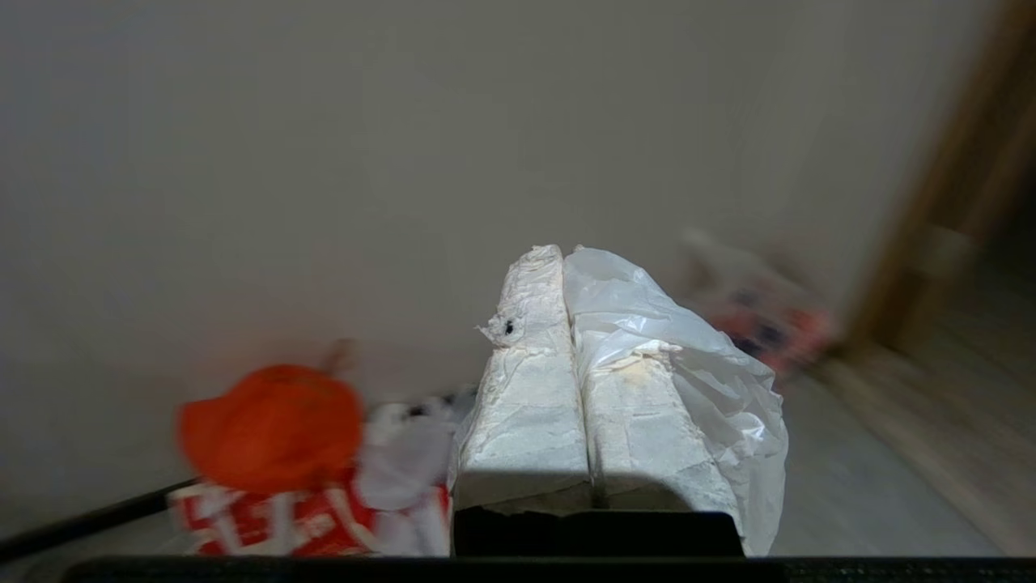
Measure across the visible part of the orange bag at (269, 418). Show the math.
True span ≈ 20.4 cm
Endpoints: (263, 368), (278, 492)
Span in pixels = √((278 - 263)² + (492 - 368)²) = 125 px
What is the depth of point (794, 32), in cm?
81.7
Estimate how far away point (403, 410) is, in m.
0.947
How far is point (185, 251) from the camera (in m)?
0.738
